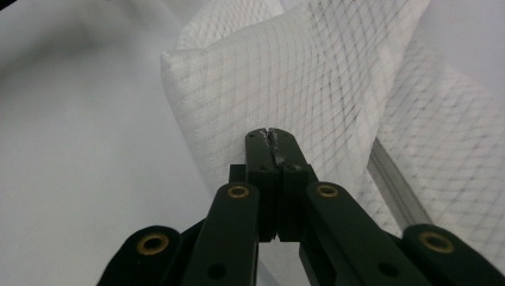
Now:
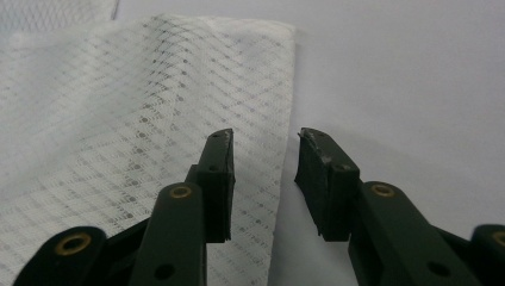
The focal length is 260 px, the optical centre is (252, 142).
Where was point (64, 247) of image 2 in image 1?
on the gripper
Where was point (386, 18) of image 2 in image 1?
out of view
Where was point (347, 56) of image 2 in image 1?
out of view
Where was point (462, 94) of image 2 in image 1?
out of view
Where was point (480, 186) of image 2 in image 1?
out of view
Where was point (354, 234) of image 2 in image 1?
on the gripper
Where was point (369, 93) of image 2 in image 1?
out of view
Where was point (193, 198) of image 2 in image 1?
on the gripper
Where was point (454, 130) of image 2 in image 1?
out of view
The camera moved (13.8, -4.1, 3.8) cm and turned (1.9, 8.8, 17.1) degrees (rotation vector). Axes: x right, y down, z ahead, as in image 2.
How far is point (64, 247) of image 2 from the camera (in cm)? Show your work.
Same point in image 1: it moves with the camera, so can't triangulate
Estimated depth ≈ 5.9 cm
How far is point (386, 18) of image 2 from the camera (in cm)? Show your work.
Same point in image 1: out of view, so can't triangulate
Estimated depth ≈ 13.0 cm
